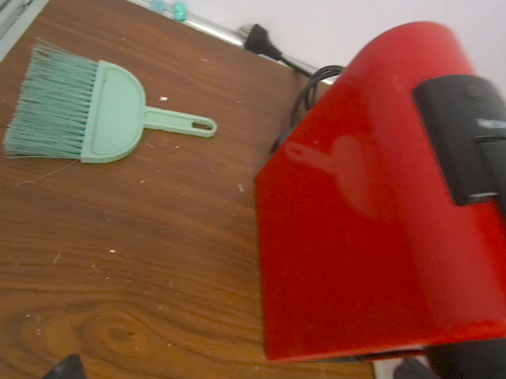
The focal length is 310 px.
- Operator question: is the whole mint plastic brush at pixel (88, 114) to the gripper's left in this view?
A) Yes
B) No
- A
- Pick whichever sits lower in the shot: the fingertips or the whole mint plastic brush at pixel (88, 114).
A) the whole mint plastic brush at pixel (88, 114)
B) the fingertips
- B
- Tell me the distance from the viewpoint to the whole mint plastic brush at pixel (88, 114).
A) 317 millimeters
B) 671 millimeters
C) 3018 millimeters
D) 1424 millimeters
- A
